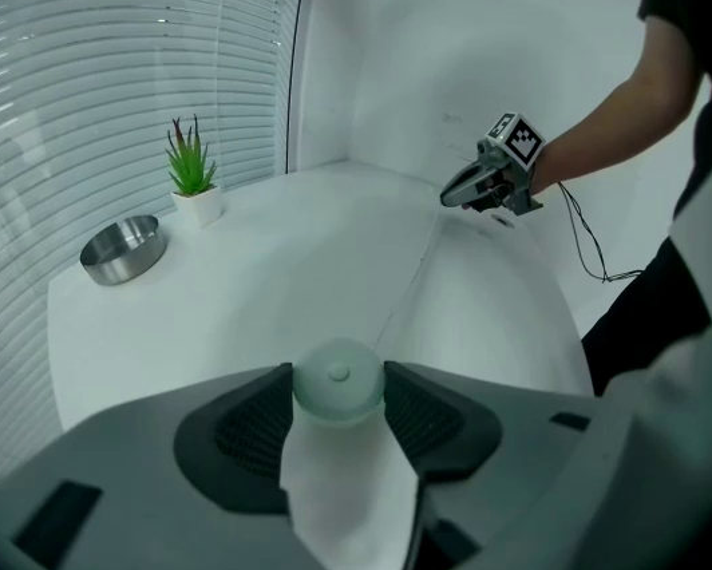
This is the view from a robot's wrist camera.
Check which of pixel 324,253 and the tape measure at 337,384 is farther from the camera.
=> pixel 324,253
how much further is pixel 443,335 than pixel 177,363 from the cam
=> 6.9 cm
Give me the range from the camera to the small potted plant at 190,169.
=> 17.5 cm
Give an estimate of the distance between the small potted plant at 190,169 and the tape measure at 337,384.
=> 28.2 cm
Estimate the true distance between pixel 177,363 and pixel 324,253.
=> 18.4 cm
